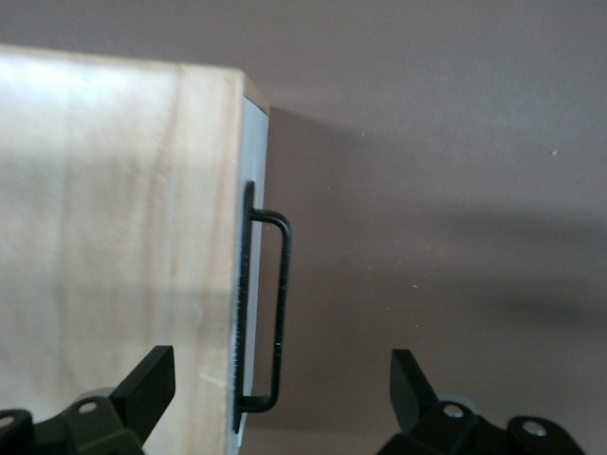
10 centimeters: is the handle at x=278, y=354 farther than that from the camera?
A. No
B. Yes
B
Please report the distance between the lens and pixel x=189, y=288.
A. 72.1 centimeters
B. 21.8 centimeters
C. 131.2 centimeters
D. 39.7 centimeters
B
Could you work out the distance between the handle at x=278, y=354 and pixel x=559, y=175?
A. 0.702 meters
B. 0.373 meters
B
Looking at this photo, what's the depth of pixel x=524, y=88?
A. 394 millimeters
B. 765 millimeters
A
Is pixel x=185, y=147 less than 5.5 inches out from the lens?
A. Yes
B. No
B
